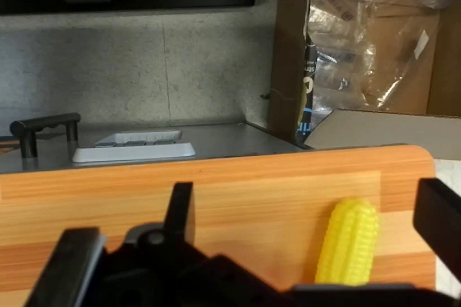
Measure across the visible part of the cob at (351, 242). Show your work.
Real span ≈ 3.3 cm
Edges: (324, 237), (375, 248)
Span in pixels = √((375 − 324)² + (248 − 237)²) = 52 px
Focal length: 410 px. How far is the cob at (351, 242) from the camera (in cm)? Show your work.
Distance = focal length × real span ÷ span in pixels = 410 × 3.3 ÷ 52 = 26.0 cm
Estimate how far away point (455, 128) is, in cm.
54.9
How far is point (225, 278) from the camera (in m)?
0.090
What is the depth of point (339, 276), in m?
0.265
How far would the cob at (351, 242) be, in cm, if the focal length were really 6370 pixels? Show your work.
Distance = focal length × real span ÷ span in pixels = 6370 × 3.3 ÷ 52 = 404.2 cm
